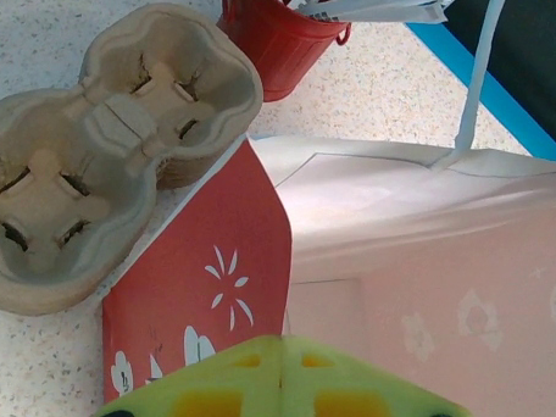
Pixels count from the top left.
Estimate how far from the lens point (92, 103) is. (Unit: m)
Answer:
Around 0.271 metres.
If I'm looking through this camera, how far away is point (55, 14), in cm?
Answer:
Maybe 37.4 centimetres.
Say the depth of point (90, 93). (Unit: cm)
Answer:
Roughly 27.2 centimetres.
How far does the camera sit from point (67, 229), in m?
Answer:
About 0.274 metres from the camera.
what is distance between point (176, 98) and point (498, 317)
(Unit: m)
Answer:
My estimate is 0.252 metres.
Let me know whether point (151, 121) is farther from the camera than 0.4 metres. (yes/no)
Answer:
no
